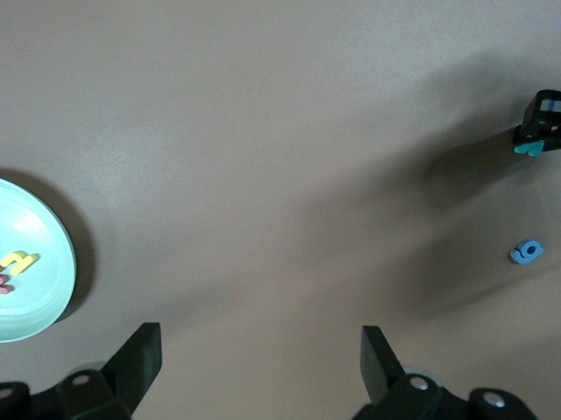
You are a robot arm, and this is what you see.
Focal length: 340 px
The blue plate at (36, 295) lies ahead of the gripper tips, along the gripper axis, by 0.23 m.
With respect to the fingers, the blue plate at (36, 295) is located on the left.
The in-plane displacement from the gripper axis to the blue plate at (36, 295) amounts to 0.28 m left and 0.06 m down.
